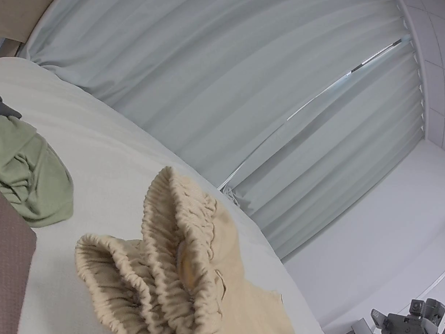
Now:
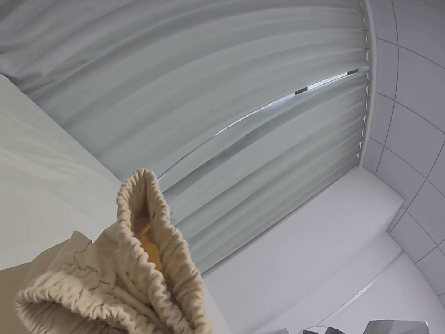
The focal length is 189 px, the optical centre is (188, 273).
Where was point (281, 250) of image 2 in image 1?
[358, 234]
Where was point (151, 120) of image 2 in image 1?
[224, 114]
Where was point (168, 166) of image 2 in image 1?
[245, 156]
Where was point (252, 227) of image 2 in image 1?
[327, 211]
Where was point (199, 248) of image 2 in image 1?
[280, 233]
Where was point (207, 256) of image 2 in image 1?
[287, 241]
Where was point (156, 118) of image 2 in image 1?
[229, 111]
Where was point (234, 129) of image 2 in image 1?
[303, 114]
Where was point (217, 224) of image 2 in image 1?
[293, 210]
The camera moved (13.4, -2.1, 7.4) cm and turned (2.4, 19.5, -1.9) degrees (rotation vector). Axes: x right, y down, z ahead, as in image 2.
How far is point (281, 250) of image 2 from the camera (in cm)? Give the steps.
Match in image 1: (358, 234)
Lens distortion: too large to triangulate
Depth by eye ≈ 202.4 cm
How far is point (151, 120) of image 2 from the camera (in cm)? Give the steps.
Match in image 1: (224, 114)
Lens distortion: too large to triangulate
Depth by eye ≈ 86.4 cm
